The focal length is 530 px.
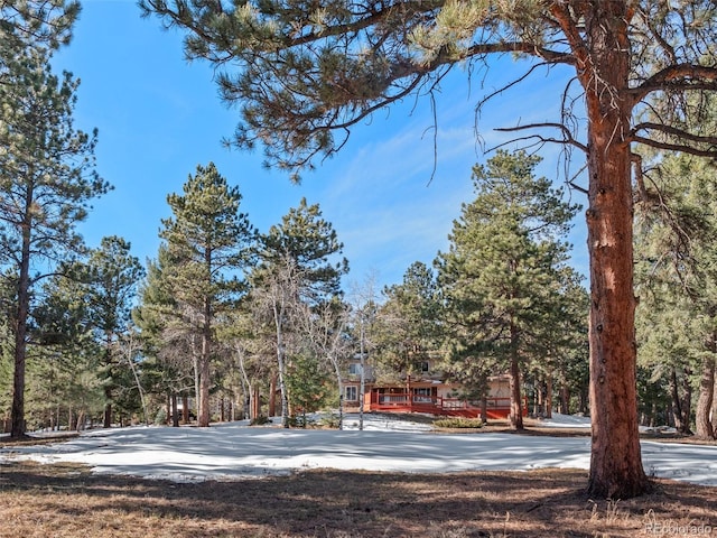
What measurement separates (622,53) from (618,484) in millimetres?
4102

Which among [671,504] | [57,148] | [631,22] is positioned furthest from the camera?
[57,148]

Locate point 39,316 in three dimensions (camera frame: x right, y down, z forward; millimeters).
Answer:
(-8662, 1294, 14352)

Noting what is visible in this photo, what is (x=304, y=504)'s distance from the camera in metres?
5.04

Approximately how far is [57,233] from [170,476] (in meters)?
8.72

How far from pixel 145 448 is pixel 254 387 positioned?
18281 mm

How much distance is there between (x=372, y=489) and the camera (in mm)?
5992

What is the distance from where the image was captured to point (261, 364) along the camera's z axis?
2391 cm

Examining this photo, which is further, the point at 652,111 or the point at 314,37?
the point at 652,111

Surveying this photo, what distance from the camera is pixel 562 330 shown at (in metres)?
18.9

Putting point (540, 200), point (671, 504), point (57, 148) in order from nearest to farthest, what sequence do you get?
point (671, 504)
point (57, 148)
point (540, 200)

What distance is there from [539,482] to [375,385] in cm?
2721

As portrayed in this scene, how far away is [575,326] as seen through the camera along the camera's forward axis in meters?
24.3

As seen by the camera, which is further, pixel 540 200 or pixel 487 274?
pixel 540 200

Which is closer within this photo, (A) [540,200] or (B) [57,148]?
(B) [57,148]

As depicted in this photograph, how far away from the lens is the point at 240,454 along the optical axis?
9.90 m

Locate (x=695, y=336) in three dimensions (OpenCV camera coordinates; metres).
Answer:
(9.07, 1.83, 14.23)

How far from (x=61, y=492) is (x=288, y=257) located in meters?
15.7

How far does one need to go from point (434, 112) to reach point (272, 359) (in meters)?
18.6

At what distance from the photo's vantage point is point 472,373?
66.5 ft

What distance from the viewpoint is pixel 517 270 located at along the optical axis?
18.3 m

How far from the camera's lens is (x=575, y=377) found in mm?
34750

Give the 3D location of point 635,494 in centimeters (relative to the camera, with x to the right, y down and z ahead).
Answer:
(246, 200, 468)
